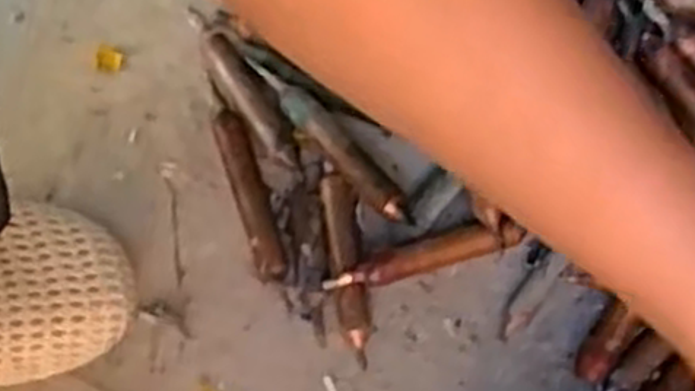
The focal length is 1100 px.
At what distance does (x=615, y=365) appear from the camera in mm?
591

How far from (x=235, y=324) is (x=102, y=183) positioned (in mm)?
115

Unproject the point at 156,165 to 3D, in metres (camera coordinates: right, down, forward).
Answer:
(-0.112, -0.017, 0.652)

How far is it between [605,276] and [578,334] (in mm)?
302

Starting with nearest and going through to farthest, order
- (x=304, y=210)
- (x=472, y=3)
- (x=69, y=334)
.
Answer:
(x=472, y=3) < (x=69, y=334) < (x=304, y=210)

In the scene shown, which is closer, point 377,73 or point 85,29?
point 377,73

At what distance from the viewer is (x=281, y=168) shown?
0.647 m

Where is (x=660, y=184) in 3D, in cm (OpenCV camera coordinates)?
(8.6, -0.3, 30.1)

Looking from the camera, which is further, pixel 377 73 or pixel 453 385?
pixel 453 385

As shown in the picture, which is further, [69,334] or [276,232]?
[276,232]

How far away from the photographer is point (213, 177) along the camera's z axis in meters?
0.652

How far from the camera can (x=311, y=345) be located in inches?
24.32

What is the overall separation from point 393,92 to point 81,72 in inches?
15.96

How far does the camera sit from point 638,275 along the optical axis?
0.322m

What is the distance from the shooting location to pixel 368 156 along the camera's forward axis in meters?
0.641

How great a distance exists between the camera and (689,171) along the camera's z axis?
0.305m

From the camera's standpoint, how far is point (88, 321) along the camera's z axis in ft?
1.884

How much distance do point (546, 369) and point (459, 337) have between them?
0.052m

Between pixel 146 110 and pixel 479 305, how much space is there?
23.1cm

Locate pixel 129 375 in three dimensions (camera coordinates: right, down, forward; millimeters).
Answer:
(-121, 100, 607)

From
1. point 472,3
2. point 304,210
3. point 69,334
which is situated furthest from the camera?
point 304,210

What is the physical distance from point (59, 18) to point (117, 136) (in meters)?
0.088

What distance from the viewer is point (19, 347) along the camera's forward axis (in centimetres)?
56.7
